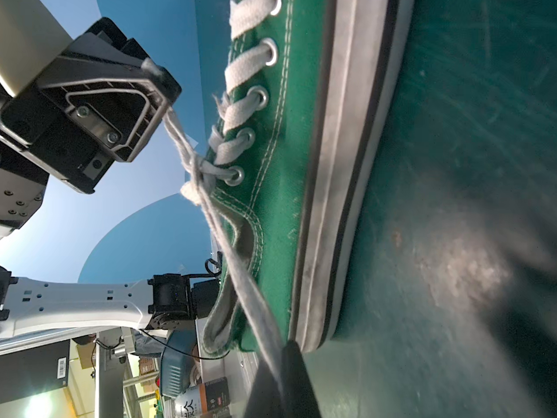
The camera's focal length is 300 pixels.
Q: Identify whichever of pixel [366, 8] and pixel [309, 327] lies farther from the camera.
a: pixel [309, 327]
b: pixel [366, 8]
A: a
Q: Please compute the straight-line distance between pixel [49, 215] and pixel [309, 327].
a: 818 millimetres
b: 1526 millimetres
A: a
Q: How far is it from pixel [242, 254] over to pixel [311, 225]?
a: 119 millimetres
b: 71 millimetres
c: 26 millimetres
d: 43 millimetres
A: d
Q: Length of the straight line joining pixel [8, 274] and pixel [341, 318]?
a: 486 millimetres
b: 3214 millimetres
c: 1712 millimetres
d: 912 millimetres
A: a
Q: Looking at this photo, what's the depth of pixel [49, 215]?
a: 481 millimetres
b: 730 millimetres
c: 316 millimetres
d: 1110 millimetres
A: b
